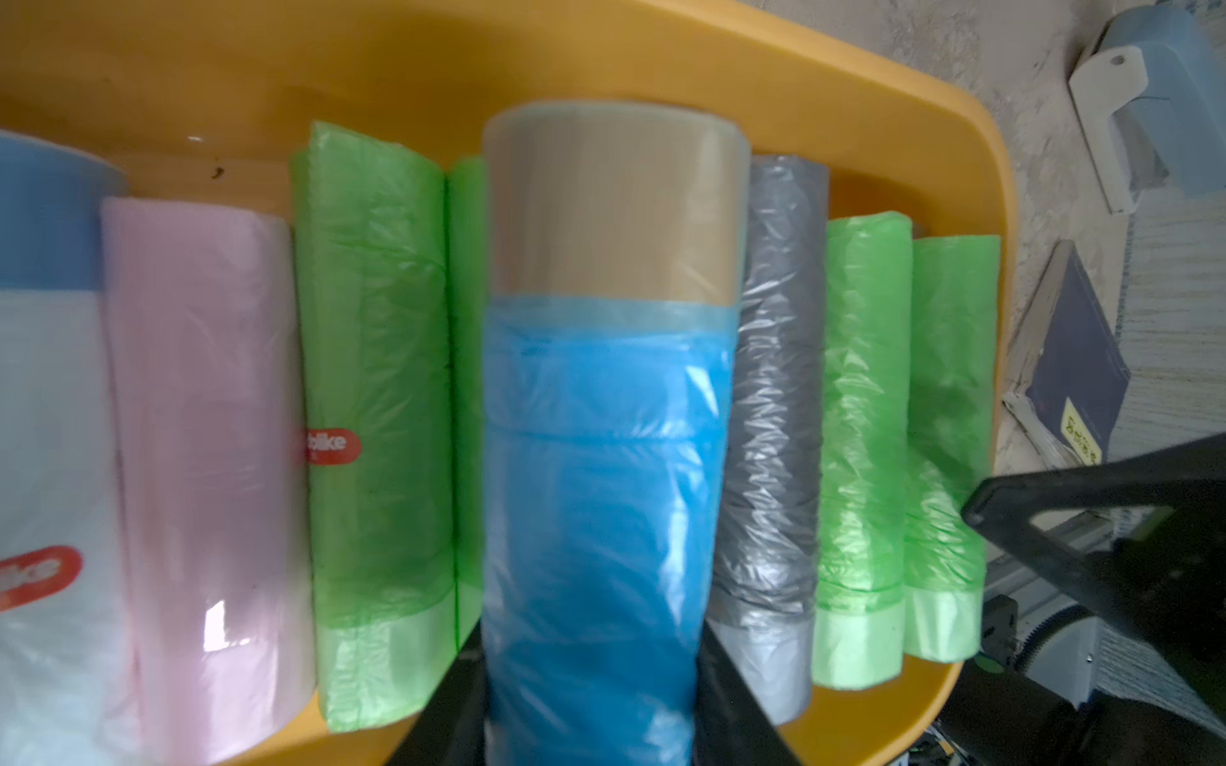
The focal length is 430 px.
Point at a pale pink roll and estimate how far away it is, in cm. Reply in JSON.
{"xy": [202, 312], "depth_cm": 9.9}
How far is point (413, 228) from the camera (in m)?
0.114
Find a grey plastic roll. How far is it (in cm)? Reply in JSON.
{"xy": [760, 610], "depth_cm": 12.1}
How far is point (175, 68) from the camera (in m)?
0.105
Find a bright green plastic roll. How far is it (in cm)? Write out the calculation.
Pixel: (955, 262)
Endpoints: (942, 662), (957, 237)
Size in the image = √((957 - 942)² + (662 - 237)²) = 425 px
Real size ≈ 14.5 cm
Distance from the camera = focal length · real size / size in the image = 430 · 14.5 / 425 = 14.7 cm
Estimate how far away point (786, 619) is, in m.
0.122
